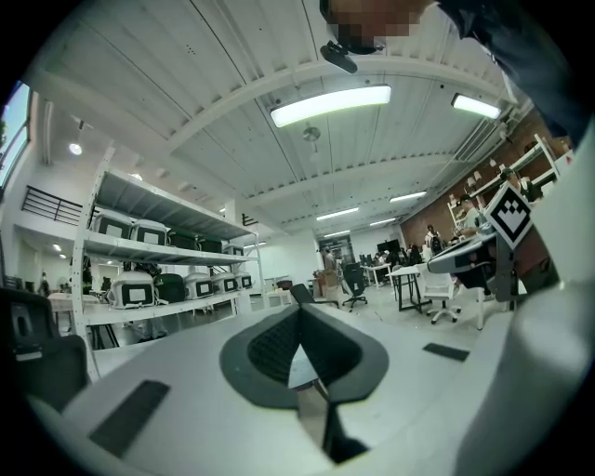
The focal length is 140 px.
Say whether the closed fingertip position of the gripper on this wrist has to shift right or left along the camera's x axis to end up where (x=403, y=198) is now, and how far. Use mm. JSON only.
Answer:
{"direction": "right", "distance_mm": 2949}

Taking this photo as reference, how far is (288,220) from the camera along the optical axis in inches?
191.16

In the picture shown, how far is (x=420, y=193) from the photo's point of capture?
313.9 centimetres

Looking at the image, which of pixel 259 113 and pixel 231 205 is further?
pixel 231 205

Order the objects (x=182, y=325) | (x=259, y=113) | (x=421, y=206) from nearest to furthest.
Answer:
1. (x=259, y=113)
2. (x=182, y=325)
3. (x=421, y=206)

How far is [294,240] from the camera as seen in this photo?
5579 mm

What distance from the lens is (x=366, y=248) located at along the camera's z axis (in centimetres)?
559.3

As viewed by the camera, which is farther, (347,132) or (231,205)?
(231,205)

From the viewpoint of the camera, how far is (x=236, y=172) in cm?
215.6

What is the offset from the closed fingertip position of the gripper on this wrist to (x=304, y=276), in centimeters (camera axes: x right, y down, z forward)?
(25.1, 149.9, 519.3)

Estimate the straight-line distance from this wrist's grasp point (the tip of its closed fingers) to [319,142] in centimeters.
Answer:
228.1

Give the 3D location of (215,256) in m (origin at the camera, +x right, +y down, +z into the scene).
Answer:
(-0.794, 0.188, 1.227)

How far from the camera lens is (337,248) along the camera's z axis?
222.88 inches

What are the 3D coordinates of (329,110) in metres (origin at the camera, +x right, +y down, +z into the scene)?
(0.303, -1.212, 1.048)

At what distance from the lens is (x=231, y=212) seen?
242.3 centimetres

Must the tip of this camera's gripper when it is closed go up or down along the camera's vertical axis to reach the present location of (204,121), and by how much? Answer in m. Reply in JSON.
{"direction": "up", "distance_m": 1.234}

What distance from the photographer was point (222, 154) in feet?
5.654

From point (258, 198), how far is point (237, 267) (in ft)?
5.051

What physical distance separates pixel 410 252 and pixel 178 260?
6.915 m

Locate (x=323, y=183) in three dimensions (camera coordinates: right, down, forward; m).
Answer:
(0.498, -1.050, 2.638)

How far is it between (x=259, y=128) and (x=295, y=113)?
639mm

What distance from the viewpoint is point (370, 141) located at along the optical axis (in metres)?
1.869

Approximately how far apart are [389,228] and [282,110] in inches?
241.86

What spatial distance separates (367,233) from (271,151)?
518.3 cm

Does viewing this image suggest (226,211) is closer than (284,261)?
Yes

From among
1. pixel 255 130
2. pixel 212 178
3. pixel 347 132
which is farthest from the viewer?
pixel 212 178

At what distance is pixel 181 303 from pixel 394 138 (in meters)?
3.458
